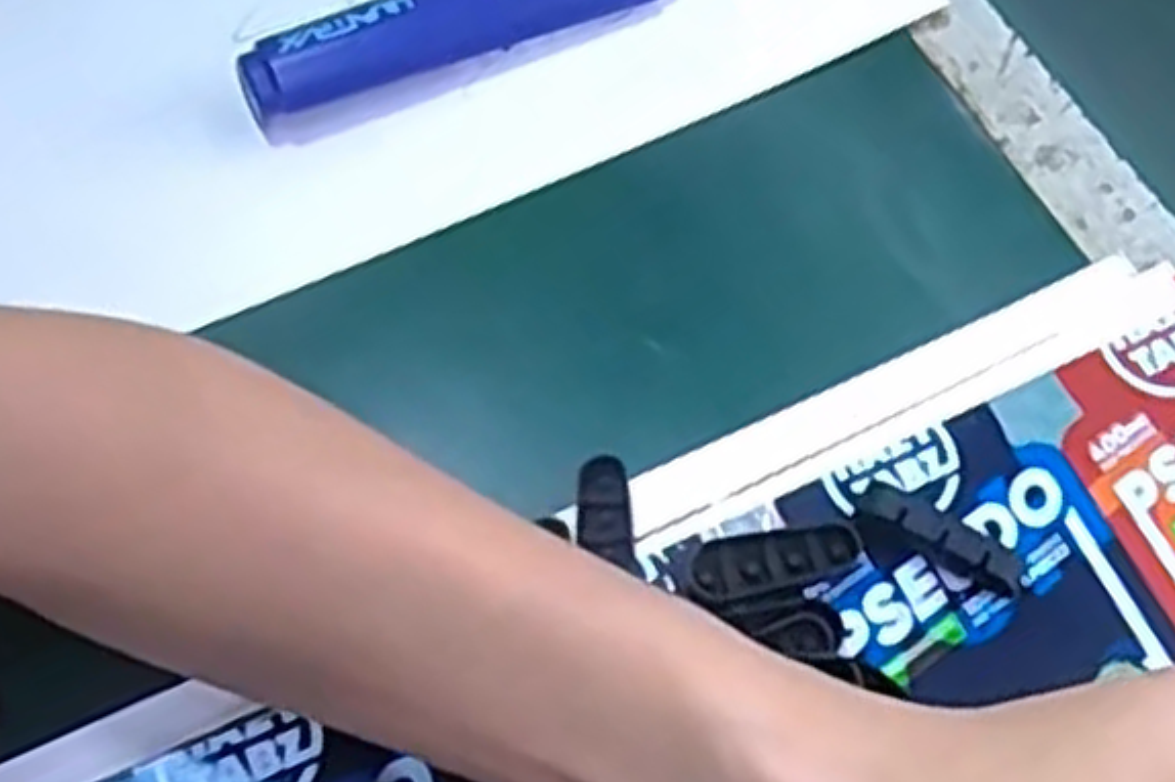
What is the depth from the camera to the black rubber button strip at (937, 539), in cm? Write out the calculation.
Opposite edges: (853, 506), (1022, 570)
Actual size parallel to the image plane ≈ 5.0 cm
Size in the image = √((1022 - 853)² + (570 - 506)²) = 181 px
Focal length ≈ 1370 px
Distance from the camera = focal length · actual size / size in the image = 1370 · 5.0 / 181 = 37.8 cm
